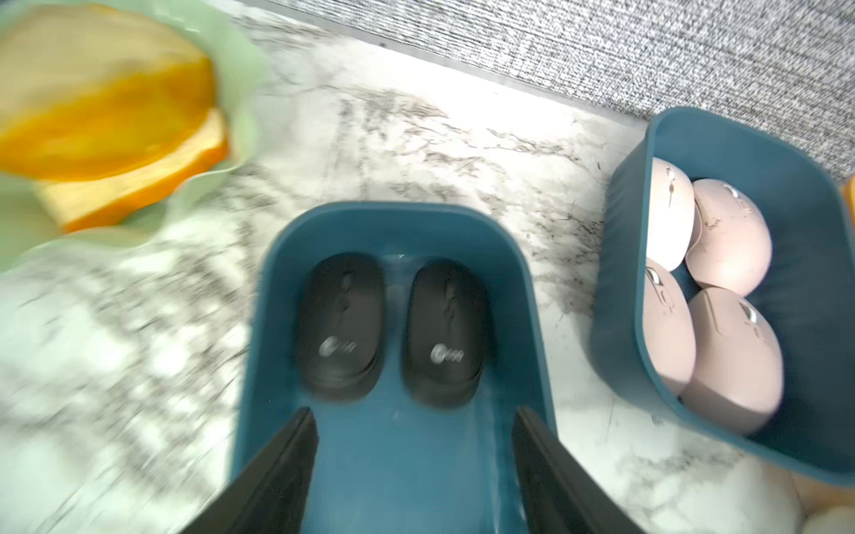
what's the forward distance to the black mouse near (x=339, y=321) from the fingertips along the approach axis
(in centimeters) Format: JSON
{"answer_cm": 9.5}
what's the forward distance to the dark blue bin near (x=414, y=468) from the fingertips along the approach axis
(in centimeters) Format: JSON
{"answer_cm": 5.9}
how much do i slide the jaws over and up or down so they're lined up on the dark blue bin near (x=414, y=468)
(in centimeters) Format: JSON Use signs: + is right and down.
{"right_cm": -0.4, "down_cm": 11.8}
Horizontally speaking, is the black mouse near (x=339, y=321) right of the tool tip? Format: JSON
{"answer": false}
